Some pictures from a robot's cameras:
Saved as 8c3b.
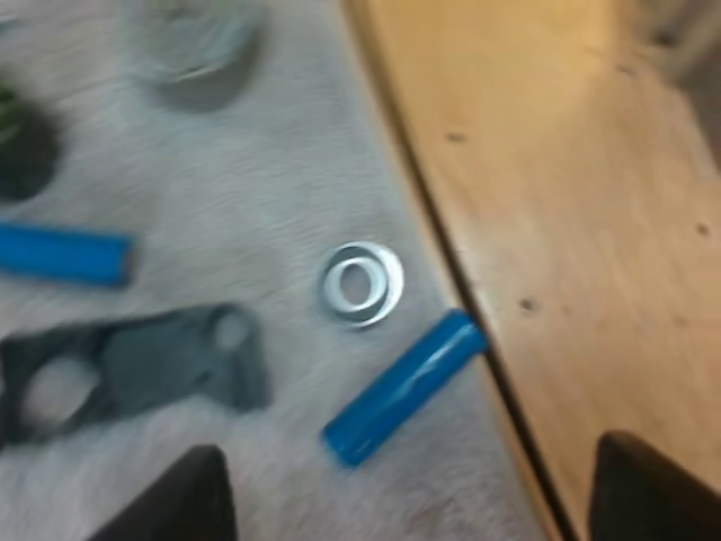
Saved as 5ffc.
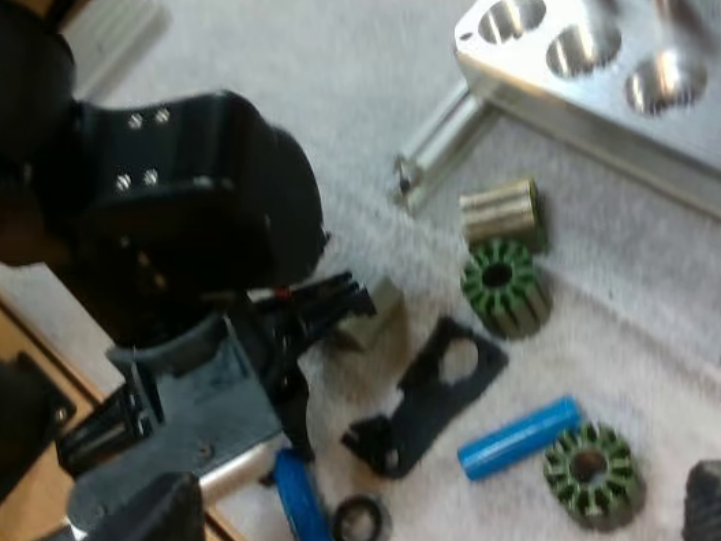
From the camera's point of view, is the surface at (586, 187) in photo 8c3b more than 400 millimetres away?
no

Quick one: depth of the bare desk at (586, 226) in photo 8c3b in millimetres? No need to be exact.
246 millimetres

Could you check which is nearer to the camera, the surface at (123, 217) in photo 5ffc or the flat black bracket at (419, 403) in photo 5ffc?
the surface at (123, 217) in photo 5ffc

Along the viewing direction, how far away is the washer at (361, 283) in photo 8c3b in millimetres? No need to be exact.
245 millimetres

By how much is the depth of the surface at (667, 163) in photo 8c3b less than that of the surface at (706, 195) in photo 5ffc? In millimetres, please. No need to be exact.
161 millimetres

